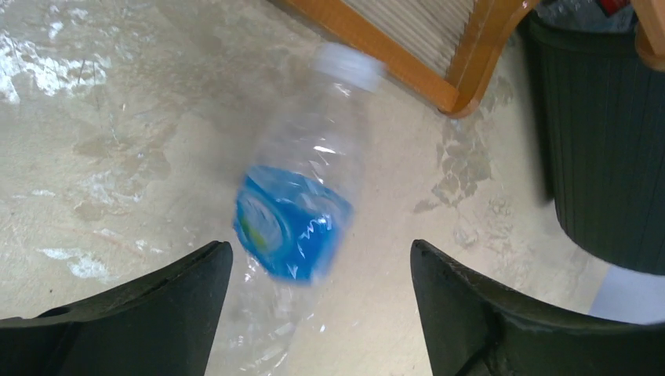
Input: hey which is further back, the point at (270, 98) or the point at (621, 252)
Output: The point at (621, 252).
Input: Tell me by how much the point at (345, 352) is farther from the camera than the point at (404, 72).
Output: Around 8.1 cm.
Input: How far is the point at (209, 104) from me, looking through this camera?
Output: Around 21.3 cm.
Input: Estimate depth: the point at (241, 134).
Output: Around 22.8 cm.
Input: From where this photo was taken, how far away is the point at (24, 225)?
Output: Around 18.2 cm.
